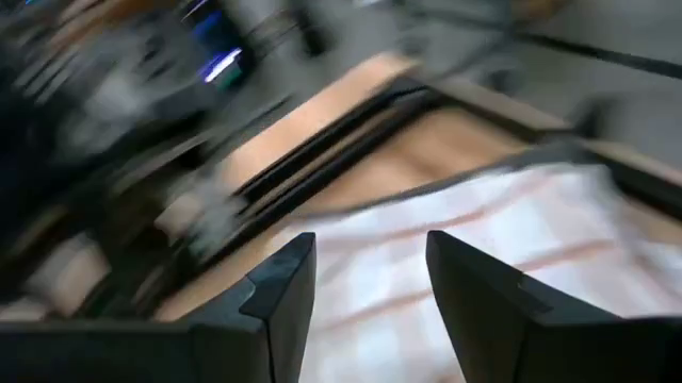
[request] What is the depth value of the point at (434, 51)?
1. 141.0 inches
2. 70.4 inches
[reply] 2.
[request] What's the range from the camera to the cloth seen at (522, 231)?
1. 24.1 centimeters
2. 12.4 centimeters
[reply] 1.
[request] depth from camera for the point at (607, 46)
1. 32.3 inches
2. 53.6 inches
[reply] 2.
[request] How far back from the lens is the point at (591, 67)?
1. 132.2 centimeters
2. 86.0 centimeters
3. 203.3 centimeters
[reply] 1.
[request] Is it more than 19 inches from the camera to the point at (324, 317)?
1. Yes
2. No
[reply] 2.
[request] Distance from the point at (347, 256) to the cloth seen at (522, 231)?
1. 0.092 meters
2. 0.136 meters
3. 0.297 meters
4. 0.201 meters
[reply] 2.
